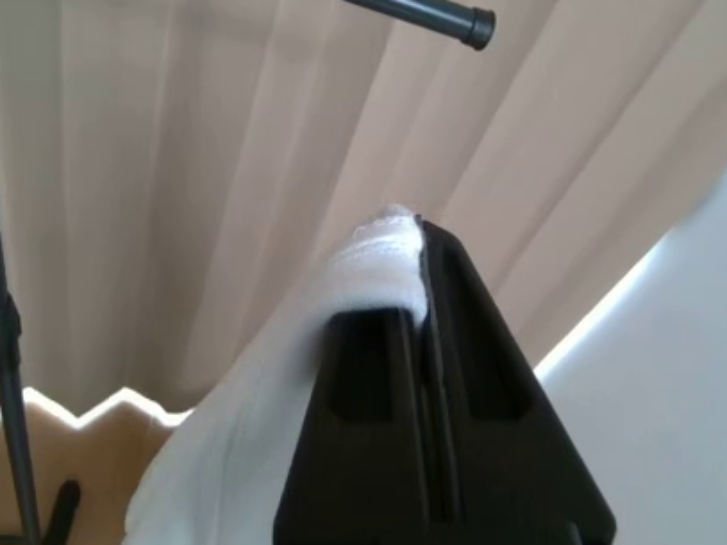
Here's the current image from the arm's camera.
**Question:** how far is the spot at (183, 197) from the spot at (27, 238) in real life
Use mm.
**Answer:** The distance is about 293 mm.

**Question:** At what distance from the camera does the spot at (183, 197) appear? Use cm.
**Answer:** About 89.1 cm.

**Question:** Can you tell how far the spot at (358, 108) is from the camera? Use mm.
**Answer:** 773 mm, roughly.

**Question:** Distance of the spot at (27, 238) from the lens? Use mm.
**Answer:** Maybe 954 mm.

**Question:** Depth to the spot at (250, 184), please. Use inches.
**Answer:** The depth is 34.5 in.

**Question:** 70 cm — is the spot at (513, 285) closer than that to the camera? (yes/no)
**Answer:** no

